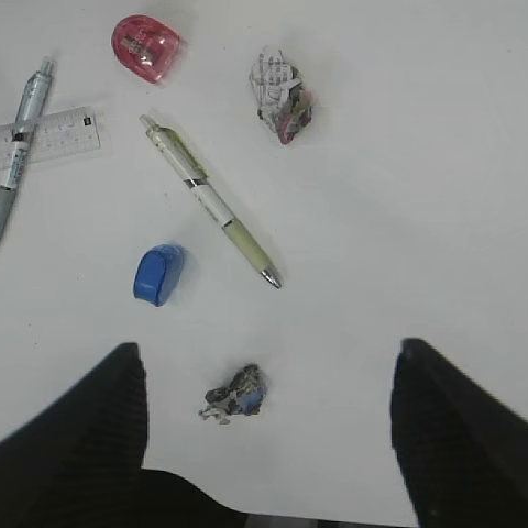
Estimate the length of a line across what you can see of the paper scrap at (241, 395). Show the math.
True size ≈ 4.4 cm
Edges: (211, 417), (264, 379)
Apparent size = √((264 - 211)² + (417 - 379)²) = 65 px
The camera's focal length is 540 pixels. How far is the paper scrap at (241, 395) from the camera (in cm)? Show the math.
Distance from the camera = focal length × true size / apparent size = 540 × 4.4 / 65 = 36.6 cm
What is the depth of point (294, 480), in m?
0.365
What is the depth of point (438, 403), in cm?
9.2
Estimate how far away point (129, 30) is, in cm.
35.6
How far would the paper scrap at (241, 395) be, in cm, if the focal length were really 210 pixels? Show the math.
Distance from the camera = focal length × true size / apparent size = 210 × 4.4 / 65 = 14.2 cm
